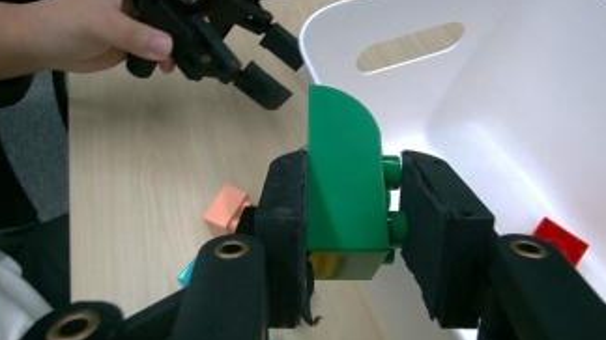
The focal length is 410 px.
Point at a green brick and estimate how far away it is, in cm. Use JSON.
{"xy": [345, 172], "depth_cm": 10.3}
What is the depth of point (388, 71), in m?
0.289
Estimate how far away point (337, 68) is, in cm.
26.4
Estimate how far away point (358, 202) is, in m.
0.097
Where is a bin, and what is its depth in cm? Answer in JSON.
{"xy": [522, 73], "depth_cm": 29.7}
